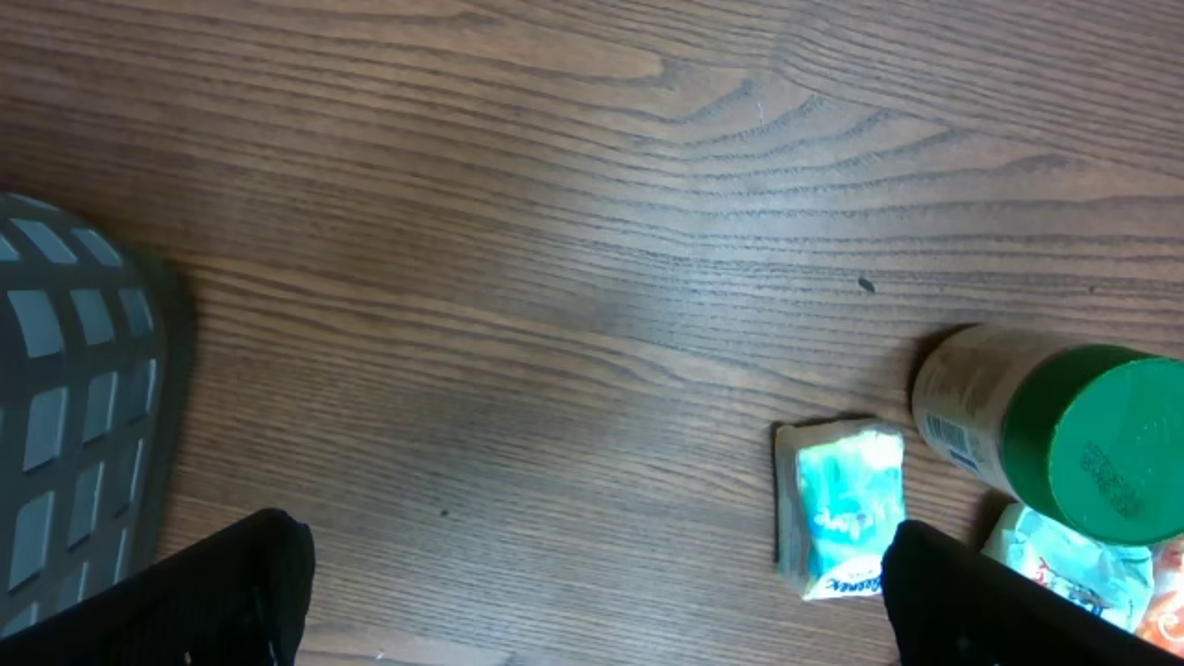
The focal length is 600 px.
Give the position of the teal Kleenex tissue pack in the camera frame (x right, y down, z forward), in cm. (10.3, 5.2, 25.1)
How is the jar positioned relative to the camera? Give its x, y, z in cm, where the axes are x right, y down, z forward. (15.2, 2.5, 19.9)
